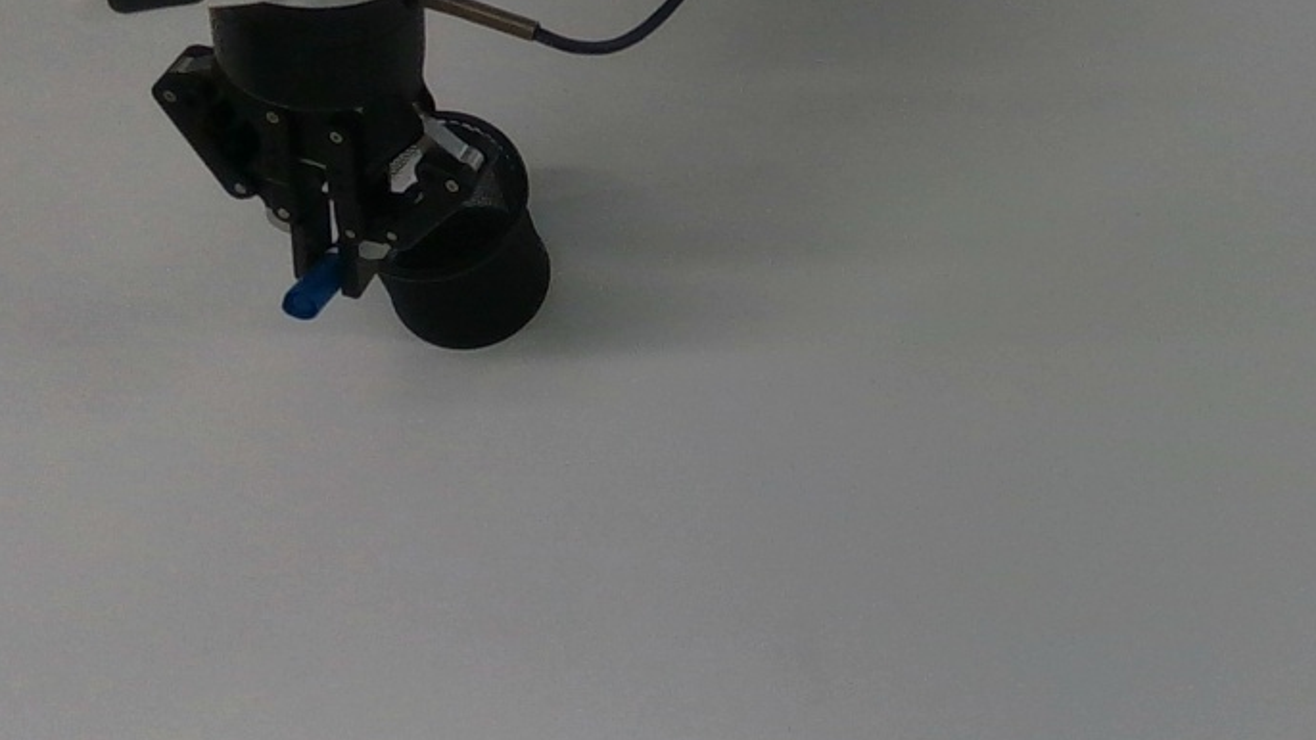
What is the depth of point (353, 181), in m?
0.67
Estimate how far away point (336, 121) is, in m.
0.65
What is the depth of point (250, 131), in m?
0.70
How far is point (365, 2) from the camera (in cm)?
60.1
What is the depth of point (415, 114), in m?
0.66
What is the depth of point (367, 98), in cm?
62.4
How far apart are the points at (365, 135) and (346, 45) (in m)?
0.06
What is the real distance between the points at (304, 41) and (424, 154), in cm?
8.2
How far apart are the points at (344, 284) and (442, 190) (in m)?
0.09
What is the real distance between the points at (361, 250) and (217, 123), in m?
0.08
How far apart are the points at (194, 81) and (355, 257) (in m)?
0.10
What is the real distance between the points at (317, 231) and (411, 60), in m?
0.13
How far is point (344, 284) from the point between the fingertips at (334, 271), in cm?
1.7
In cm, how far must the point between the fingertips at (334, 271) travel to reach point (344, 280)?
1.8
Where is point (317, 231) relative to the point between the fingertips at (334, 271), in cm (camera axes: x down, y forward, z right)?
-1.7, -1.3, -0.3
